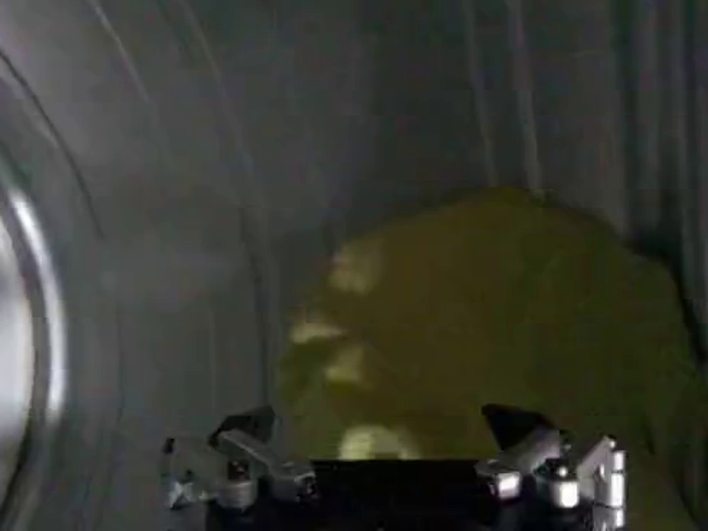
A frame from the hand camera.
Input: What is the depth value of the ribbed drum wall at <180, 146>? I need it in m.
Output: around 0.333 metres
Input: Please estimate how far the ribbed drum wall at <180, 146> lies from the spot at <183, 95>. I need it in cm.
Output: around 3.5 centimetres
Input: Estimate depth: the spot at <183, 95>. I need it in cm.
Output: around 31.7 centimetres
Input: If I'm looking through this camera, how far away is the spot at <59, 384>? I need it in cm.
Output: around 40.5 centimetres
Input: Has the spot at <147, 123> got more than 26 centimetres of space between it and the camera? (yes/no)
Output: yes
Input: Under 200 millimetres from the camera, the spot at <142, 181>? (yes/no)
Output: no
